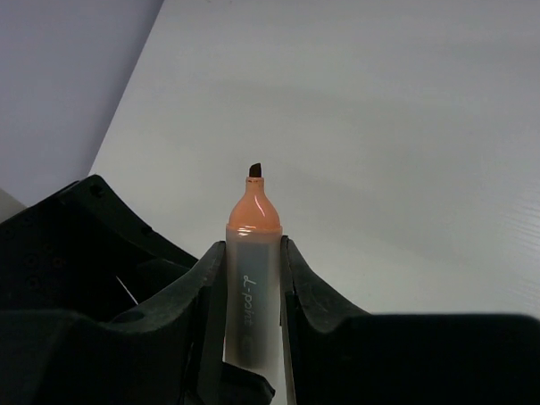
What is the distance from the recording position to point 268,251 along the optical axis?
13.9 centimetres

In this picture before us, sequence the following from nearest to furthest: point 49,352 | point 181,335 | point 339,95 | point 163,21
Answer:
1. point 49,352
2. point 181,335
3. point 339,95
4. point 163,21

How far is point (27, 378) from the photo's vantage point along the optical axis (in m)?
0.031

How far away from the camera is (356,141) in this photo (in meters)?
0.337

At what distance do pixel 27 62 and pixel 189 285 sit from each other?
1.943 feet

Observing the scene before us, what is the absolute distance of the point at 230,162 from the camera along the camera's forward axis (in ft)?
1.389

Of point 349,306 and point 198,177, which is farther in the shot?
point 198,177

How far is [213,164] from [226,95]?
0.095m

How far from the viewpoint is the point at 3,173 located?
0.542m

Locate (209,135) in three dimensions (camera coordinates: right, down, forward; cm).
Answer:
(-7.9, -8.8, 45.8)

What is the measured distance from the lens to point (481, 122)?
0.918 feet

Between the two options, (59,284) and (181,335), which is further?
(59,284)

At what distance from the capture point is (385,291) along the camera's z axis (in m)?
0.287

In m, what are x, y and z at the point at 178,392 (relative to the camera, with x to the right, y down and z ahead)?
(-0.018, 0.037, 0.067)

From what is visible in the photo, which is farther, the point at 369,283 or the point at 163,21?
the point at 163,21

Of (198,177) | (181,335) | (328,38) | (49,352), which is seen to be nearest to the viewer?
(49,352)

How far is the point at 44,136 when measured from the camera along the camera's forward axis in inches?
22.38

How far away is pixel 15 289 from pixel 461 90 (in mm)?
329

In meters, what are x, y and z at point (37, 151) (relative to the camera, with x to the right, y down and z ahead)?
(-0.379, -0.084, 0.568)

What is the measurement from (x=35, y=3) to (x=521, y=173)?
0.641 metres

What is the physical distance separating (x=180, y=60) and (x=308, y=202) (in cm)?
34.1

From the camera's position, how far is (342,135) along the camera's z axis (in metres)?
0.348

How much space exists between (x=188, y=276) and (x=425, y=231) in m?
0.233
